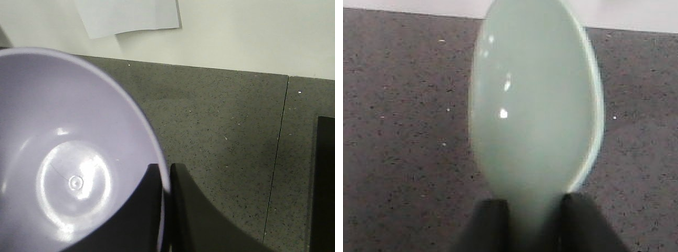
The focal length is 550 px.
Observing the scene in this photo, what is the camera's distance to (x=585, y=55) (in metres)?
0.125

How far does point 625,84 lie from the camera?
0.521m

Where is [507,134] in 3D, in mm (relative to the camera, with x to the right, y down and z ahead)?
(-1, 2, 133)

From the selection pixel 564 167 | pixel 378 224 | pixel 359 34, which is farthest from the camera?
pixel 359 34

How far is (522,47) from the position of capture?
0.144 m

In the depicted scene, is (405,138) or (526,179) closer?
(526,179)

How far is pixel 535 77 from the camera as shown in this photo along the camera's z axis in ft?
0.449

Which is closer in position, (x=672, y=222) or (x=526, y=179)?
(x=526, y=179)

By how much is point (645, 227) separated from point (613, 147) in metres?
0.080

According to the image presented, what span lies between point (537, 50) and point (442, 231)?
29.7 centimetres

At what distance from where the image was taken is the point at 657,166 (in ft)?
1.521

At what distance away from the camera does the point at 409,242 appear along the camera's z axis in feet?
1.336

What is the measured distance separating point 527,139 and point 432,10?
1.445ft

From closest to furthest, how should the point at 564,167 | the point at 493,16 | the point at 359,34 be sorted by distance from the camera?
the point at 564,167 → the point at 493,16 → the point at 359,34

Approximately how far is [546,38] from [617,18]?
1.458 feet

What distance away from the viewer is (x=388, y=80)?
490 mm

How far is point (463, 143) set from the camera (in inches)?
18.23

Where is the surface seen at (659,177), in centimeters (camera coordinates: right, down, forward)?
(12.4, 4.3, 45.7)

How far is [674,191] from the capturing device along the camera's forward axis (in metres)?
0.447

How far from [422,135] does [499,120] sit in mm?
331

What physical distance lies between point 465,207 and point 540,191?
0.289 meters

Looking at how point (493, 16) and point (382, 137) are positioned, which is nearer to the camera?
point (493, 16)

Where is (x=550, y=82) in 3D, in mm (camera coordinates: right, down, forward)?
(10, -11, 133)
